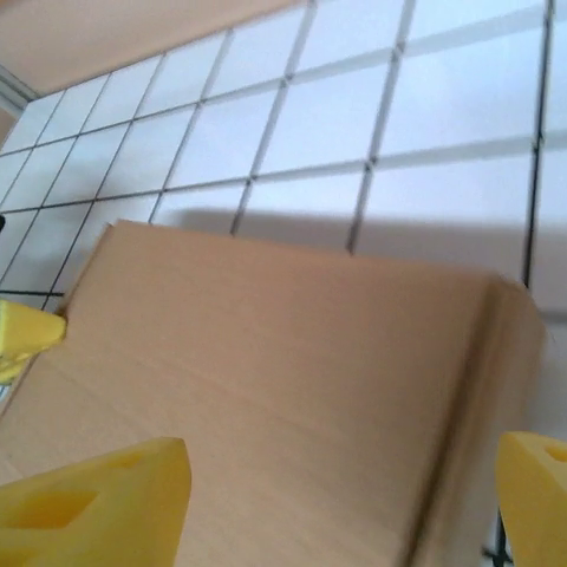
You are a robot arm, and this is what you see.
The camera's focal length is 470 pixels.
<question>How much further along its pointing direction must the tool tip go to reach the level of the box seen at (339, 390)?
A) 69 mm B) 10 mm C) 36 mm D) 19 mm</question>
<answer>A)</answer>
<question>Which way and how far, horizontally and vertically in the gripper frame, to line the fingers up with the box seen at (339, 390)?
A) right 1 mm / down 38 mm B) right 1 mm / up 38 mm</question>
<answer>A)</answer>
